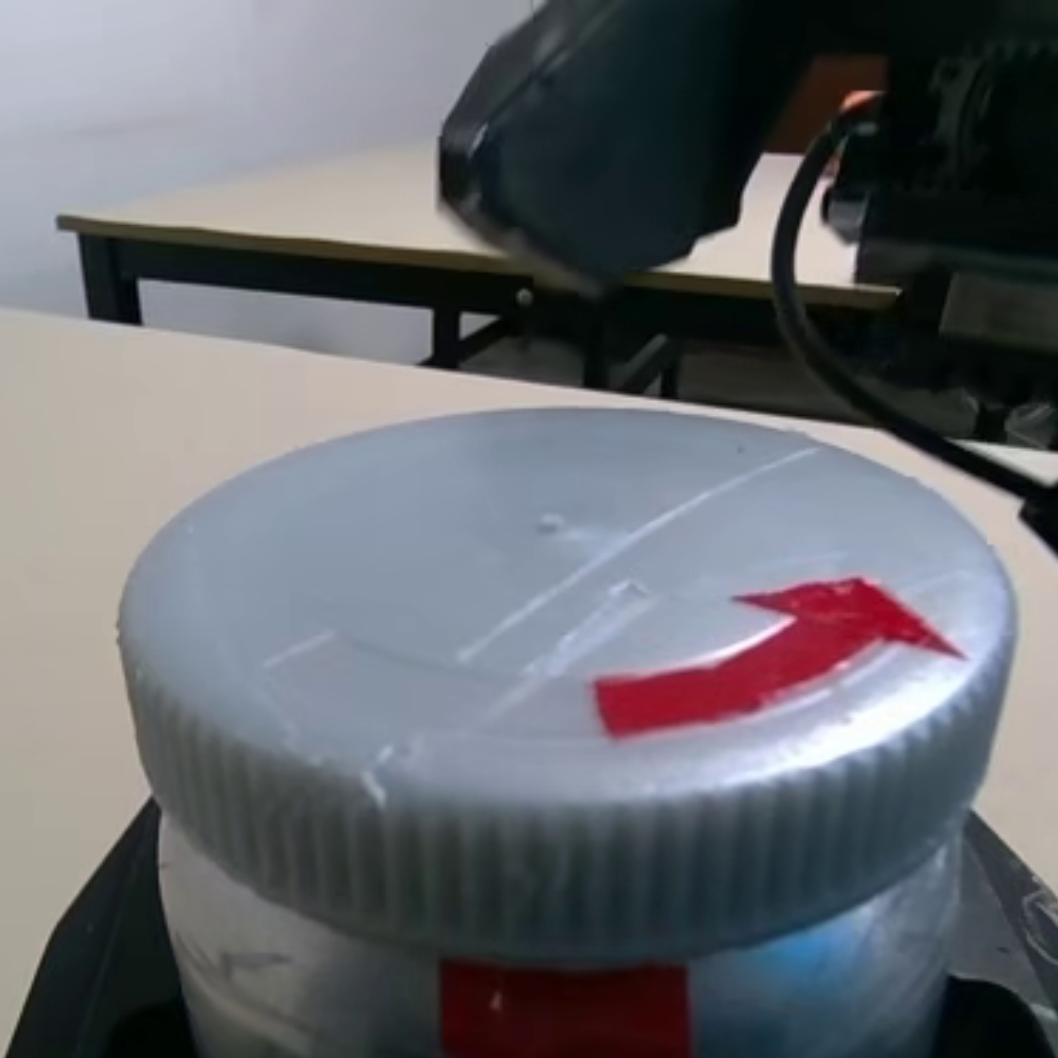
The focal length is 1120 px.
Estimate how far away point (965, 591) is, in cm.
7.1
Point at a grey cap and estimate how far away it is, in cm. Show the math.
Location: (571, 682)
Edge pixels: (129, 685), (1002, 685)
Apparent size = 1002 - 129 = 873 px
Actual size ~ 5.2 cm
Distance from the camera = focal length * actual size / apparent size = 1120 * 5.2 / 873 = 6.7 cm
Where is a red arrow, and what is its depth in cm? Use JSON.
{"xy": [849, 616], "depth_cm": 7.0}
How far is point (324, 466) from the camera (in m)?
0.09
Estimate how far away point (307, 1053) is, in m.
0.07
